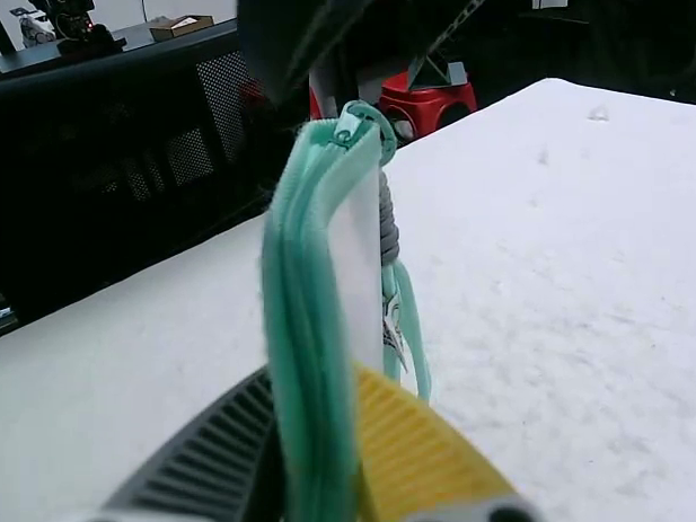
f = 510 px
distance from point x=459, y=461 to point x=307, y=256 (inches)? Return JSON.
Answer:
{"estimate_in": 1.9}
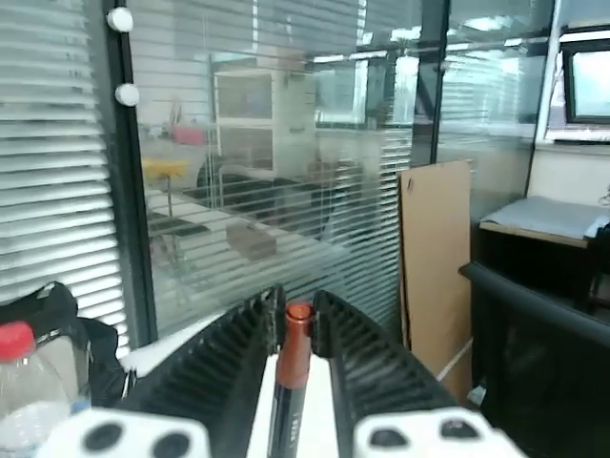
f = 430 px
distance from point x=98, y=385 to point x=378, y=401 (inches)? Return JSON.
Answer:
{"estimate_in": 20.9}
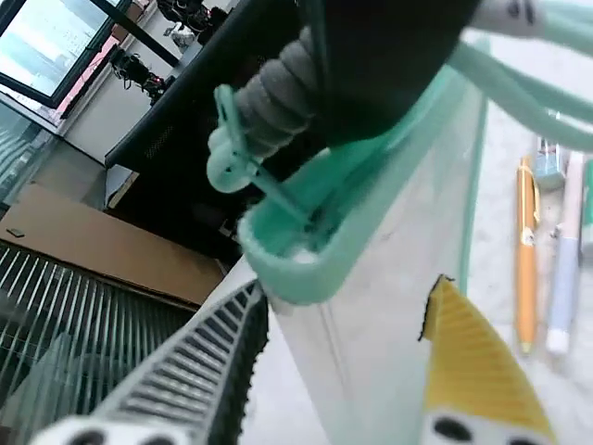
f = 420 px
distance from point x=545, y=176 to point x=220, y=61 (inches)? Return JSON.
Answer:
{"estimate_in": 14.8}
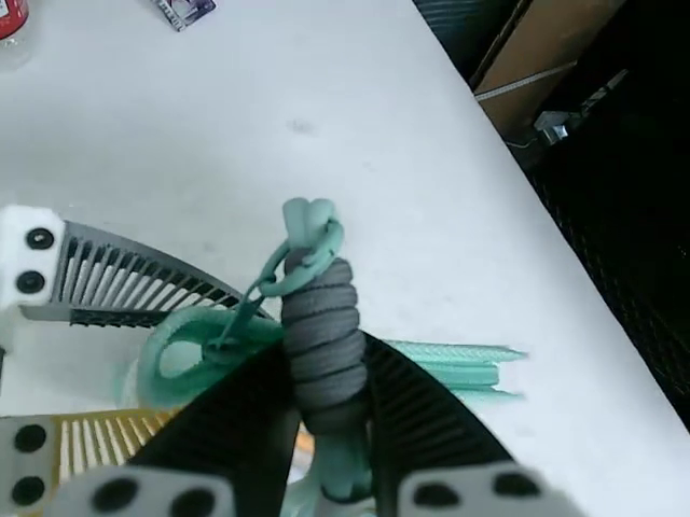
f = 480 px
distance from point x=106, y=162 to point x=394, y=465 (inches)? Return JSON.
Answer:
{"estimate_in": 13.7}
